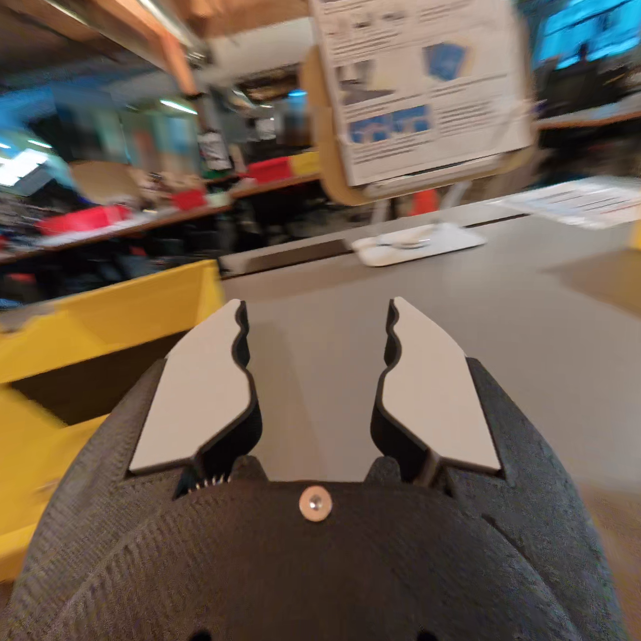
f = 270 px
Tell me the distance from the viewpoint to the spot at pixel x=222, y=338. Approximately 0.10 m.
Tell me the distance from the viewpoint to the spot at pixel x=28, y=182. Approximately 1.53 m.
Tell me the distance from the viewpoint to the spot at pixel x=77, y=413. Approximately 0.30 m.
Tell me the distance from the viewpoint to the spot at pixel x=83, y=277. Approximately 2.00 m.
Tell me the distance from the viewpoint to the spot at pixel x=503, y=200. Approximately 0.70 m.
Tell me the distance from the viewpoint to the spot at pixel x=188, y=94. Approximately 4.82 m.
